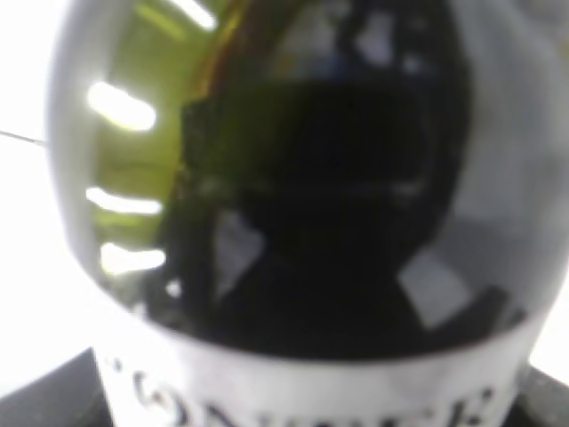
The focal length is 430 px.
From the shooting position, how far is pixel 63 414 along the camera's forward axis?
63 mm

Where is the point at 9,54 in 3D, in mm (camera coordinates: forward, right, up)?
(341, -215, 114)

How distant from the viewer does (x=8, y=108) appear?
1.155ft

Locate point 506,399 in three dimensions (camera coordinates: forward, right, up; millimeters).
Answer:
(67, 33, -30)

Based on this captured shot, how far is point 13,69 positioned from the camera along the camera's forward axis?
13.55 inches

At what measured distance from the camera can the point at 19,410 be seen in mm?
64

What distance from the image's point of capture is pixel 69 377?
0.243 feet

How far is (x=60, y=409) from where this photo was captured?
6.4cm

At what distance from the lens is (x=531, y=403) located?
0.068 m

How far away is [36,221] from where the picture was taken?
390 mm
